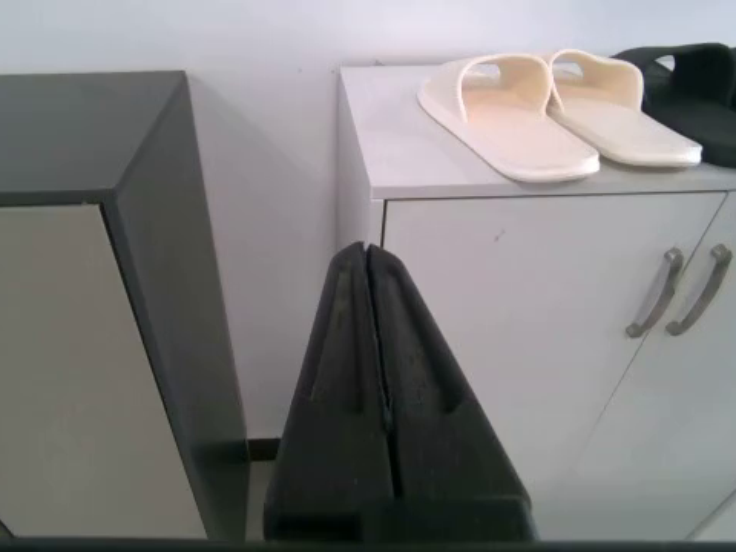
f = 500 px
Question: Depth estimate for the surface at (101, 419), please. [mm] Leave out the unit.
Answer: 457

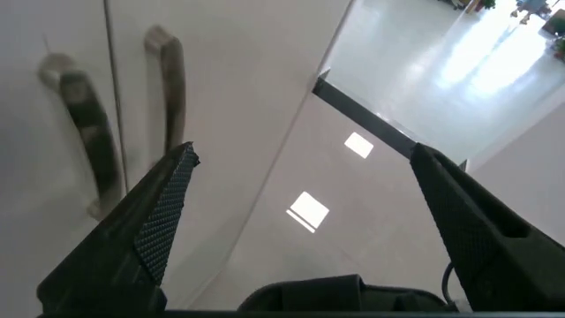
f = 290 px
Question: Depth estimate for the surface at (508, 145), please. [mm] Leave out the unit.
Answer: 1166

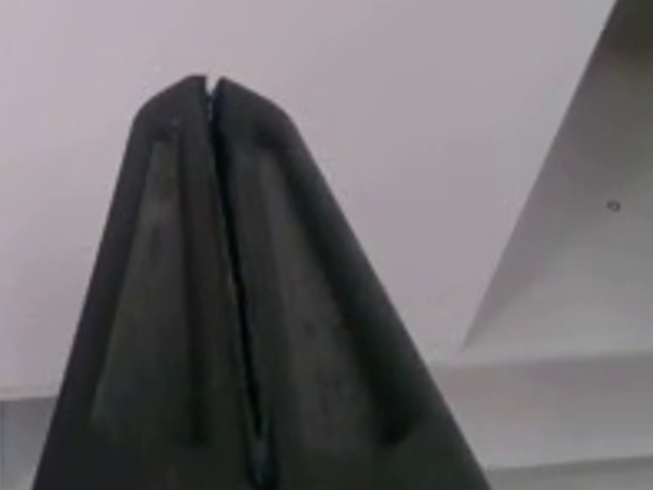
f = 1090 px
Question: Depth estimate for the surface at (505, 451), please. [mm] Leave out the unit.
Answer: 670

